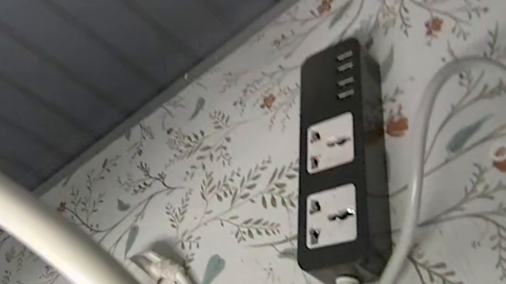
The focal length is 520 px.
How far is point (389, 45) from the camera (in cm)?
38.3
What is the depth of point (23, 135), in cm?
64.4
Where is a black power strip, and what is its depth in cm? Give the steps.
Location: (343, 155)
Edges: (344, 39), (344, 275)
Span in pixels = 275 - 39 = 236 px
Real span ≈ 15.8 cm
Distance from the camera = focal length · real span / span in pixels = 520 · 15.8 / 236 = 34.8 cm
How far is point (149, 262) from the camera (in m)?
0.450
